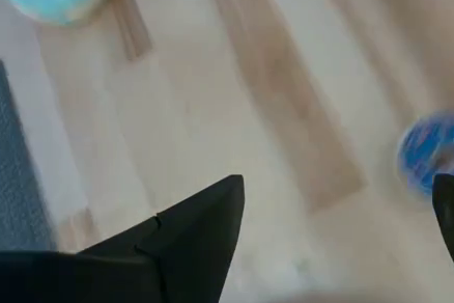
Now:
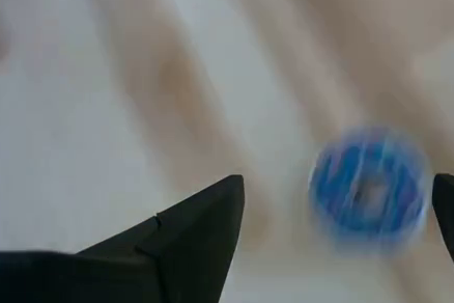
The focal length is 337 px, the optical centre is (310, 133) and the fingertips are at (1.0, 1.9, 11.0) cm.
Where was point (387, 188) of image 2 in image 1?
out of view
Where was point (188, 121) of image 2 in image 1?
[297, 105]
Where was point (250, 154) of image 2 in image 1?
[348, 129]
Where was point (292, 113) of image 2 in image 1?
[383, 99]
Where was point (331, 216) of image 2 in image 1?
[417, 178]
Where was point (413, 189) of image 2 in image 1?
out of view
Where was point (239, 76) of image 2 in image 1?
[339, 70]
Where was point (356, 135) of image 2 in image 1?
[434, 117]
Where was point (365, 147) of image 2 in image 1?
[446, 126]
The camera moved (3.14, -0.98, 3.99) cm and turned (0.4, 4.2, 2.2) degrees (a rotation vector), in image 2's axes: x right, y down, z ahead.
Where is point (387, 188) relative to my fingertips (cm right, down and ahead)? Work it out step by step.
Match in image 1: out of view, so can't triangulate
Depth ~ 11.5 cm
Right of the camera = (x - centre x) * depth / focal length = (387 - 310) * 11.5 / 337 = 2.6 cm
Down from the camera = (y - centre y) * depth / focal length = (188 - 133) * 11.5 / 337 = 1.9 cm
From the fingertips = (right, down, depth) - fingertips = (2.6, 1.9, 11.5) - (1.0, 1.9, 11.0) = (1.6, 0.0, 0.5) cm
Between the fingers? maybe
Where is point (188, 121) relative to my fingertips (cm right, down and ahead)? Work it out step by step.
Match in image 1: (297, 105)
Lens distortion: small
Without the rotation = (297, 105) rotated by (-0.4, -4.2, -2.2) degrees = (271, 108)
Shift in x = 271 - 188 = 83 px
Pixels from centre = 271 - 310 = -39 px
Depth = (focal length * move right - pixels from centre * move ahead) / shift = (337 * 3.14 - (-39) * 3.99) / 83 = (1058.18 - (-155.61)) / 83 = 1213.79 / 83 = 14.6 cm
Right of the camera = (x - centre x) * depth / focal length = (188 - 310) * 14.6 / 337 = -5.3 cm
Down from the camera = (y - centre y) * depth / focal length = (121 - 133) * 14.6 / 337 = -0.5 cm
From the fingertips = (right, down, depth) - fingertips = (-5.3, -0.5, 14.6) - (1.0, 1.9, 11.0) = (-6.3, -2.4, 3.6) cm
Between the fingers? no
